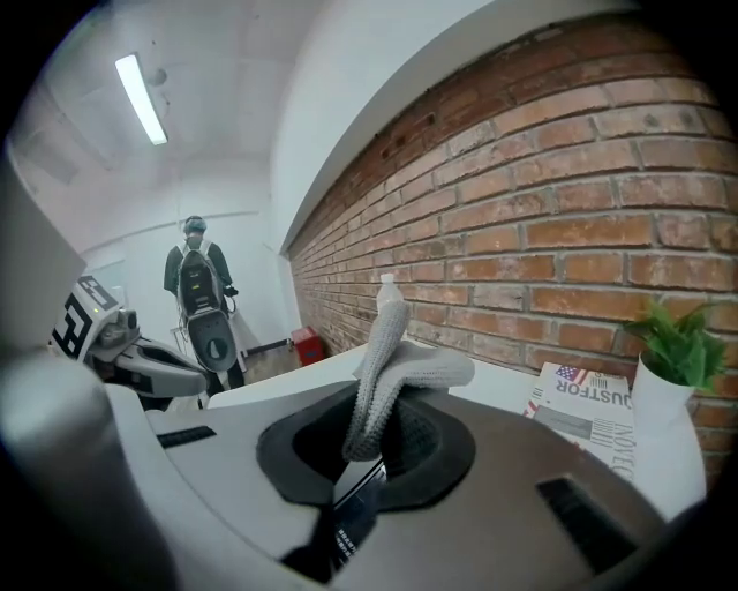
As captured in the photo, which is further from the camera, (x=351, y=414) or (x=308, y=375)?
(x=308, y=375)

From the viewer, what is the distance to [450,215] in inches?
14.65

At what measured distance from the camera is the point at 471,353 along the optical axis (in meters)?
0.388

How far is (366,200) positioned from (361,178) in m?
0.102

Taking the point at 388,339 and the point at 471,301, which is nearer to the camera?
the point at 388,339

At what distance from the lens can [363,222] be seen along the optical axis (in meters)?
0.674

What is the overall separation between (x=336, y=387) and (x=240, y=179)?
328.3 cm

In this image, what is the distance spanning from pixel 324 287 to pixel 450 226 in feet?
3.315

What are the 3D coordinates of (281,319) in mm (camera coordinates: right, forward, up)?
(-1387, 2536, -394)

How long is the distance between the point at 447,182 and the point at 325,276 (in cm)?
96.9

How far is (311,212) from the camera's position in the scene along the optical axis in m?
1.132

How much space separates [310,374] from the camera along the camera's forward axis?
1.396ft

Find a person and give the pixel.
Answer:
[198, 278]

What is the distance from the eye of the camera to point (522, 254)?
10.27 inches

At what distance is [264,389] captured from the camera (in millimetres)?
362

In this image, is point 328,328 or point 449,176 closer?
point 449,176

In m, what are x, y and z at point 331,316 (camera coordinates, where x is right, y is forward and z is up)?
(-0.280, 1.220, -0.164)

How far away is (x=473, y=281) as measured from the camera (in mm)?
359
